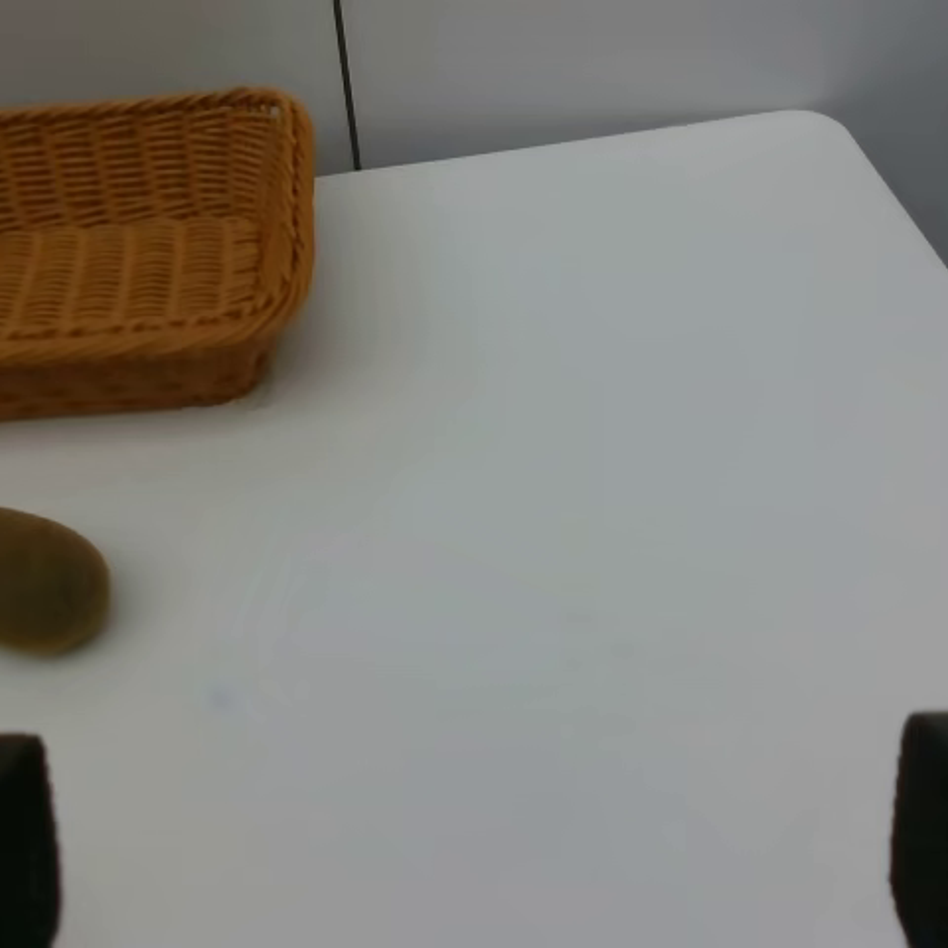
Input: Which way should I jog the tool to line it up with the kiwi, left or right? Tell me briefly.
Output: Left, that's it.
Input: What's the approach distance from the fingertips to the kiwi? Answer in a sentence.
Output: It's 286 mm.
